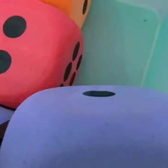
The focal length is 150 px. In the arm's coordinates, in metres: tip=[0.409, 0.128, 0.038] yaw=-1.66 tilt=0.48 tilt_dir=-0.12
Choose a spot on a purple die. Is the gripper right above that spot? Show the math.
Purple die: pixel (108, 125)
Where the gripper would land: (95, 111)
Error right in the picture ≈ -0.001 m
Error up in the picture ≈ -0.003 m
Picture right, in the arm's axes = (cos(yaw), sin(yaw)) = (cos(-1.66), sin(-1.66)) = (-0.089, -0.996)
Picture up, in the arm's axes = (-sin(yaw), cos(yaw)) = (0.996, -0.089)
Move = error right * picture right + error up * picture up = -0.001 * (-0.089, -0.996) + (-0.003) * (0.996, -0.089) = (-0.003, 0.001) m
Goal = tip + move = (0.409, 0.128) + (-0.003, 0.001) = (0.406, 0.129) m
Distance to move = sqrt((-0.003)^2 + 0.001^2) = 0.003 m
Lined up (within 0.02 m)? 0.003 < 0.02, so yes
